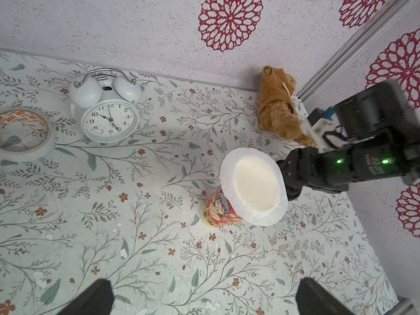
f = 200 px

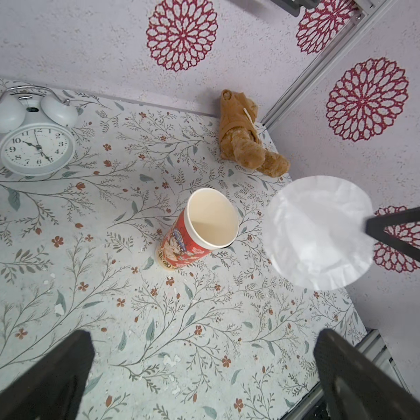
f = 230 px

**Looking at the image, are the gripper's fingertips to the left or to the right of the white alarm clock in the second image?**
right

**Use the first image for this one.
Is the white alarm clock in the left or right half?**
left

